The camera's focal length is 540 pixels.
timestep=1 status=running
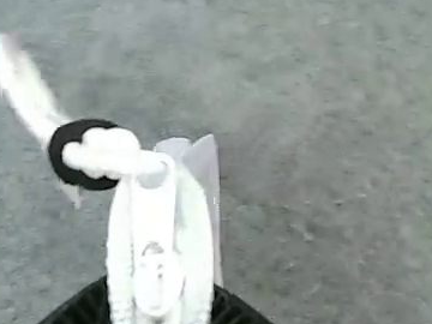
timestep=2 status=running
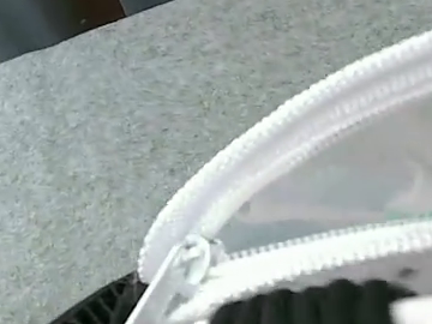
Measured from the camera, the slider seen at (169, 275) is 0.110 m away.
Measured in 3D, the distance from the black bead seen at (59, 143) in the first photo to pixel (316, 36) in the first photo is 0.264 m.
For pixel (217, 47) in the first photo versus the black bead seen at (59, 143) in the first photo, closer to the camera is the black bead seen at (59, 143) in the first photo.
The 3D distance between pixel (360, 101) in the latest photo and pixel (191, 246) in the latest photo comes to 0.045 m.
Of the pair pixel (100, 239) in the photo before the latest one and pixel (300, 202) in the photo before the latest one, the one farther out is pixel (300, 202) in the photo before the latest one.
